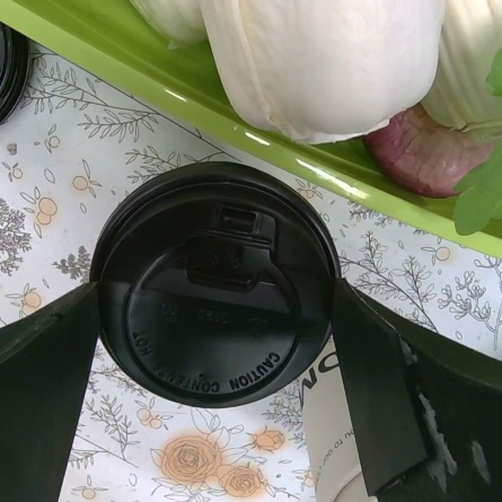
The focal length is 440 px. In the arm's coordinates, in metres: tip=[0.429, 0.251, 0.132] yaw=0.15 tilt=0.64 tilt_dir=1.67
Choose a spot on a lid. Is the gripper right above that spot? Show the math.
Lid: pixel (216, 270)
Where the gripper would land: (216, 293)
Gap right in the picture ≈ 0.000 m
Gap up in the picture ≈ 0.011 m
Picture right, in the arm's axes = (cos(yaw), sin(yaw)) = (cos(0.15), sin(0.15)) = (0.989, 0.149)
Picture up, in the arm's axes = (-sin(yaw), cos(yaw)) = (-0.149, 0.989)
Move = gap right × picture right + gap up × picture up = 0.000 × (0.989, 0.149) + 0.011 × (-0.149, 0.989) = (-0.002, 0.011) m
New position = tip + move = (0.429, 0.251) + (-0.002, 0.011) = (0.427, 0.262) m
Length of the move = √((-0.002)² + 0.011²) = 0.011 m
Lined up (within 0.02 m)? 0.011 < 0.02, so yes
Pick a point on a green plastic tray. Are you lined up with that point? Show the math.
Green plastic tray: pixel (68, 5)
Where the gripper would land: (216, 293)
Gap right in the picture ≈ -0.071 m
Gap up in the picture ≈ 0.115 m
Picture right, in the arm's axes = (cos(yaw), sin(yaw)) = (cos(0.15), sin(0.15)) = (0.989, 0.149)
Picture up, in the arm's axes = (-sin(yaw), cos(yaw)) = (-0.149, 0.989)
Move = gap right × picture right + gap up × picture up = -0.071 × (0.989, 0.149) + 0.115 × (-0.149, 0.989) = (-0.087, 0.103) m
New position = tip + move = (0.429, 0.251) + (-0.087, 0.103) = (0.342, 0.354) m
Length of the move = √((-0.087)² + 0.103²) = 0.135 m
Lined up (within 0.02 m)? 0.135 ≥ 0.02, so no
